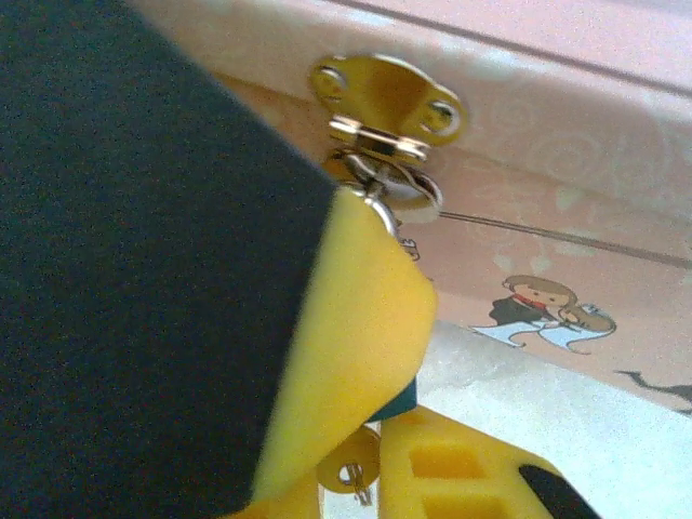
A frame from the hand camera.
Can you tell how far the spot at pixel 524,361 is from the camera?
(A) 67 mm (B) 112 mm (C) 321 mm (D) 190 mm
(D) 190 mm

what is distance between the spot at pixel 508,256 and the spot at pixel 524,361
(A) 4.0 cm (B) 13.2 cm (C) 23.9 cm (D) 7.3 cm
(B) 13.2 cm

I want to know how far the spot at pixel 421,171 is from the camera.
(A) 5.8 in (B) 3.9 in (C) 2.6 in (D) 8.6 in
(C) 2.6 in

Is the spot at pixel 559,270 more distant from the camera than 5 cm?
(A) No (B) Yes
(B) Yes

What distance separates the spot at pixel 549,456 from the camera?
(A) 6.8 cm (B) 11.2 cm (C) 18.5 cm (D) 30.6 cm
(C) 18.5 cm

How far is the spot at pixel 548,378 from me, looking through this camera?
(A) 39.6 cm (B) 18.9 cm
(B) 18.9 cm

